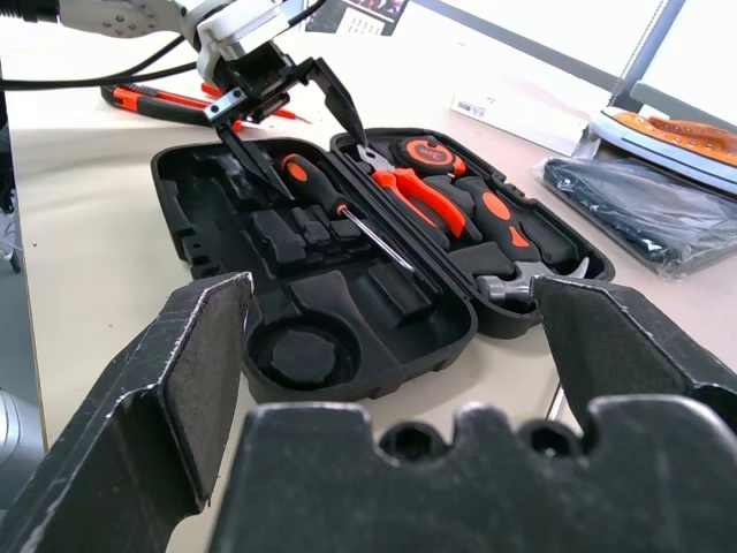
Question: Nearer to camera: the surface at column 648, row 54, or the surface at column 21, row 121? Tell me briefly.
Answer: The closer one is the surface at column 21, row 121.

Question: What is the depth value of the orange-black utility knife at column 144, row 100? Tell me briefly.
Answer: Roughly 41.9 cm from the viewpoint.

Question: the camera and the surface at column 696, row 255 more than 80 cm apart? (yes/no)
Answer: no

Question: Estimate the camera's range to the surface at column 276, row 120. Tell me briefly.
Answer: The surface at column 276, row 120 sits about 48.1 cm away.

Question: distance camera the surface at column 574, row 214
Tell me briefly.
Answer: 45.9 cm.

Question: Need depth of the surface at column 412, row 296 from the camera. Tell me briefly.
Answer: Close to 28.8 cm.

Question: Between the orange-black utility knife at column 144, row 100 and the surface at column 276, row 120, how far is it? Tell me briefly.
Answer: About 12.8 cm.

